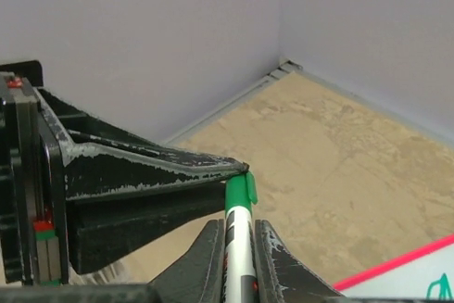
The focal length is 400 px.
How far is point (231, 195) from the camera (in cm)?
16.7
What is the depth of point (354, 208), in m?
0.55
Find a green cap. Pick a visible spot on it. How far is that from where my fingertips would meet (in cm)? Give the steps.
Where the fingertips would meet: at (241, 232), depth ≈ 14.8 cm
Green cap: at (240, 185), depth ≈ 17.7 cm
Forward = object depth − fingertip depth = 17.7 − 14.8 = 2.9 cm
Right of the fingertips ≈ -0.1 cm
Down from the fingertips ≈ -1.5 cm
Distance = √(forward² + right² + down²) = √(2.9² + (-0.1)² + (-1.5)²) = 3.3 cm
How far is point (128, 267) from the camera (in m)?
0.50
